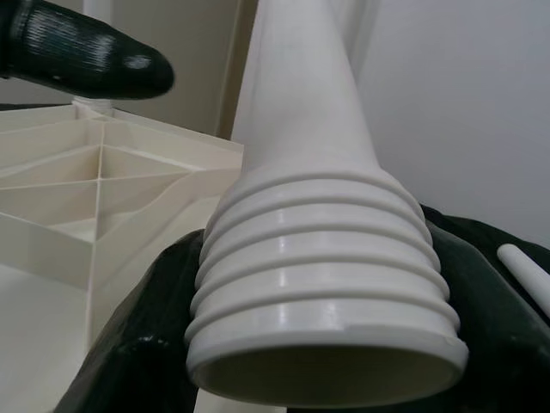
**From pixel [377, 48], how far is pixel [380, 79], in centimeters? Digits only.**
3.8

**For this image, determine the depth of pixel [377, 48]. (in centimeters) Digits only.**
42.7

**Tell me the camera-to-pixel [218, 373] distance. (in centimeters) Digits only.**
6.3

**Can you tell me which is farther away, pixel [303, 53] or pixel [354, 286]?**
pixel [303, 53]

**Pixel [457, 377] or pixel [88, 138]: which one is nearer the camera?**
pixel [457, 377]

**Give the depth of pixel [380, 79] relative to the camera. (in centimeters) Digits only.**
43.3

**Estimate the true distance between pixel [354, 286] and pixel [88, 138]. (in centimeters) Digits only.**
42.3

